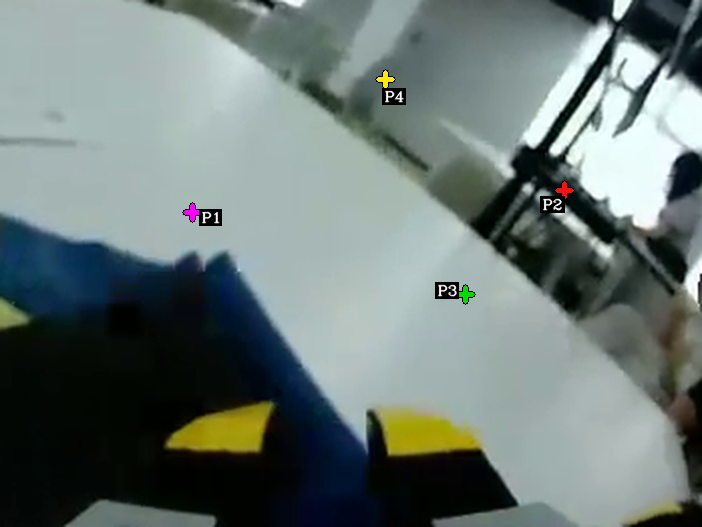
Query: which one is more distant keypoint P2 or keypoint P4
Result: keypoint P4
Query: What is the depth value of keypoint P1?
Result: 24.1 cm
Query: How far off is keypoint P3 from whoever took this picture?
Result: 37.5 cm
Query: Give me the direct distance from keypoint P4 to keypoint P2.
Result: 425.4 cm
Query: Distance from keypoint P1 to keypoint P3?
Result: 24.6 cm
